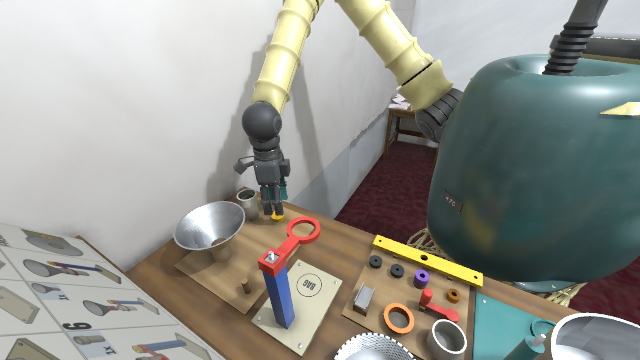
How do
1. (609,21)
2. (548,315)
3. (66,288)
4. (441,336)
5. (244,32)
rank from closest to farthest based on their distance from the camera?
(66,288) → (441,336) → (548,315) → (244,32) → (609,21)

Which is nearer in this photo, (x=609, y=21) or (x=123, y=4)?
(x=123, y=4)

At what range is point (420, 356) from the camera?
1.365 ft

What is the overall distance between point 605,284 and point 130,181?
88.85 inches

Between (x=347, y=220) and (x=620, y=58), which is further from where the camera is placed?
(x=347, y=220)

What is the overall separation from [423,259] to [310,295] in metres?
0.281

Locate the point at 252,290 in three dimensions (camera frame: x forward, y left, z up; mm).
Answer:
(525, 147, -240)

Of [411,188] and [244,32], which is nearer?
[244,32]

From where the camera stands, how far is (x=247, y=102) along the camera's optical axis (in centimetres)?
78.6

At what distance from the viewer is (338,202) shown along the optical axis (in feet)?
5.997

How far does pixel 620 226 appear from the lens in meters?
0.468

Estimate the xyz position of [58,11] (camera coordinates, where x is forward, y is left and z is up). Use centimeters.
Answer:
(39.1, 42.4, 27.3)

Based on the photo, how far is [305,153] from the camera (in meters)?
1.196

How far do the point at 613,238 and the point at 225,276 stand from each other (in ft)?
2.675

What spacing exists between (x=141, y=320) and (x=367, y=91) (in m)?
1.732

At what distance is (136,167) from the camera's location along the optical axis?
21.72 inches

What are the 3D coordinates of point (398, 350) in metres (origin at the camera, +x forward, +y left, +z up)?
(0.391, -0.127, -0.276)

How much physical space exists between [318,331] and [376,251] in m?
0.229

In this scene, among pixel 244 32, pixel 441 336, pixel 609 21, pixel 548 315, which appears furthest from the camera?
pixel 609 21

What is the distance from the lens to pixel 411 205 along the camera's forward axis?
1942mm

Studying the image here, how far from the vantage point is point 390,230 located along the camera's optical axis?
5.673ft

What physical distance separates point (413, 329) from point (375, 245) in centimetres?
19.1

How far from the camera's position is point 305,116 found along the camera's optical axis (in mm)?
1107
